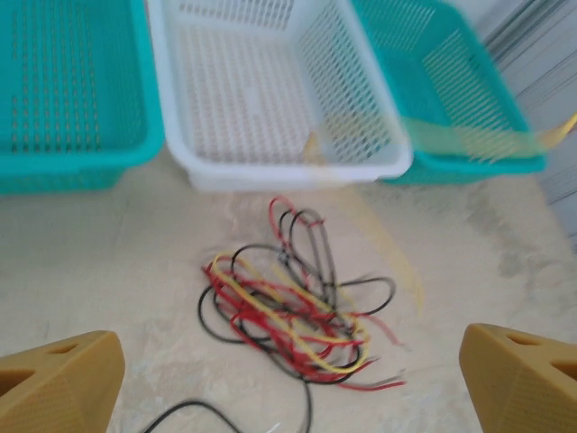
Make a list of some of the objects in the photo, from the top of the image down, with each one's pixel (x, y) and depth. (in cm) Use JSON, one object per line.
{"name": "teal plastic basket", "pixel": [439, 76], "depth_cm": 64.4}
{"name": "white plastic basket", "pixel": [256, 95], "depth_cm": 48.0}
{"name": "teal plastic basket", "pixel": [79, 104], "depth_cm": 37.8}
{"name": "black wire", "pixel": [323, 269], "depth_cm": 41.1}

